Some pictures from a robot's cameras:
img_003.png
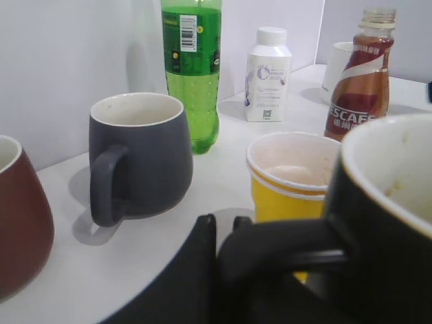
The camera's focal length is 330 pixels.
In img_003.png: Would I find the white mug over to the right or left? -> Right.
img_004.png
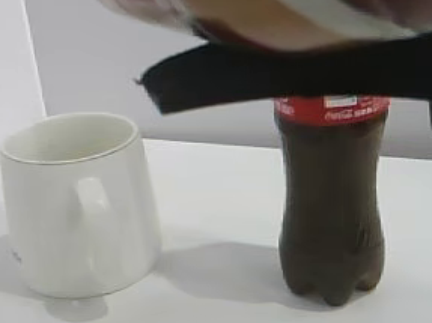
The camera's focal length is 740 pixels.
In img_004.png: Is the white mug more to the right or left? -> Left.
